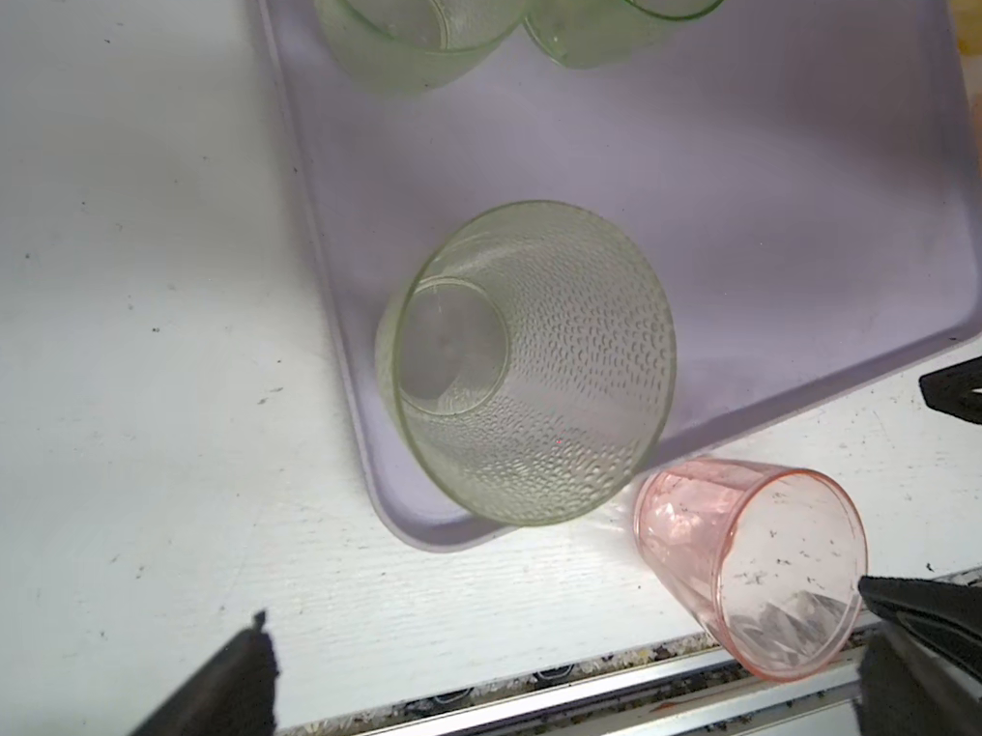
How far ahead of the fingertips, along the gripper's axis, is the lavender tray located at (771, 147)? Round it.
28 cm
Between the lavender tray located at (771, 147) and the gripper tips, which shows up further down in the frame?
The gripper tips
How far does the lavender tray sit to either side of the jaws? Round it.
Right: 11 cm
